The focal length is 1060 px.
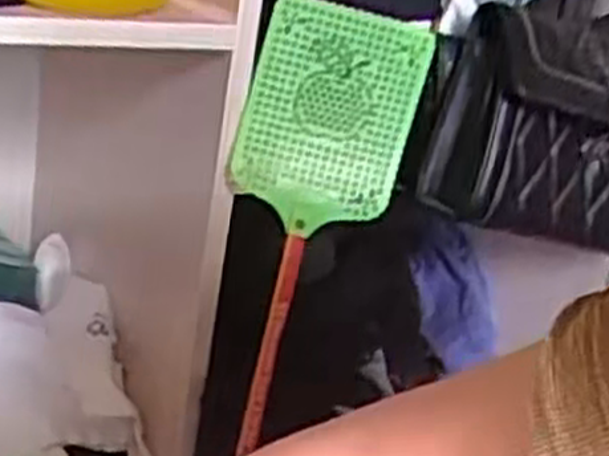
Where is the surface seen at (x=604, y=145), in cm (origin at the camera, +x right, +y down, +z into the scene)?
(22.8, -6.2, 88.4)

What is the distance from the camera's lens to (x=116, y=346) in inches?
44.73

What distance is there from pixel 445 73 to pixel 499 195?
0.111 metres

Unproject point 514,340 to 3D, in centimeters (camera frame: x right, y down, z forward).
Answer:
(21.8, 12.0, 117.1)

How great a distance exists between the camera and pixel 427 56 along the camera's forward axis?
2.986 ft

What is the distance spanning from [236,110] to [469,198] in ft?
0.724

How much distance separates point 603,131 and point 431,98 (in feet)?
0.429

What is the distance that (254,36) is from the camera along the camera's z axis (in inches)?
35.66

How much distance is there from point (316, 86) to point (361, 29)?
57 millimetres

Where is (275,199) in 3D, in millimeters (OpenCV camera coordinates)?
(-26, -24, 916)

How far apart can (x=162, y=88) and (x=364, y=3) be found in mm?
189

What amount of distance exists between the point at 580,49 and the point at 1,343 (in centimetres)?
62.2

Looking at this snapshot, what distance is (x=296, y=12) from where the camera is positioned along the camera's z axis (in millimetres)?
908

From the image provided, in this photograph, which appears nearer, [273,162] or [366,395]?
[273,162]

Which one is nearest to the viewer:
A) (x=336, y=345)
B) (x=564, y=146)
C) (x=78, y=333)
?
(x=564, y=146)

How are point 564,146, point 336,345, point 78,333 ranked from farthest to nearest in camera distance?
1. point 78,333
2. point 336,345
3. point 564,146

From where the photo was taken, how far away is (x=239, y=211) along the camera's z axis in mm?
935

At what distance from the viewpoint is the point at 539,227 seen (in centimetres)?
88.9

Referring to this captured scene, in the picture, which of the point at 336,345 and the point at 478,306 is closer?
the point at 336,345

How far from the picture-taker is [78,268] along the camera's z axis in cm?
126.0

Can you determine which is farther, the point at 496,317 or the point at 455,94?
the point at 496,317

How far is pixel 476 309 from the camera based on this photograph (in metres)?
1.177

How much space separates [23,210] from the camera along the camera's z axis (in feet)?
4.810
